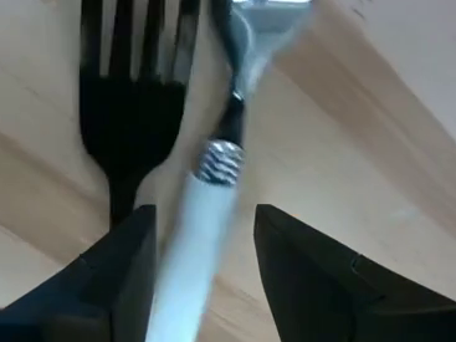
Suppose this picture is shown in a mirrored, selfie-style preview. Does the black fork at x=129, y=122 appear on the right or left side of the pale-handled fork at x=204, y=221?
Right.
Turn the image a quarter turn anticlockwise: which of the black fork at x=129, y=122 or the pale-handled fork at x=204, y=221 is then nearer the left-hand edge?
The black fork.
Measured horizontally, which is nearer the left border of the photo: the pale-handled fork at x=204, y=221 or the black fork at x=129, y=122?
The black fork.
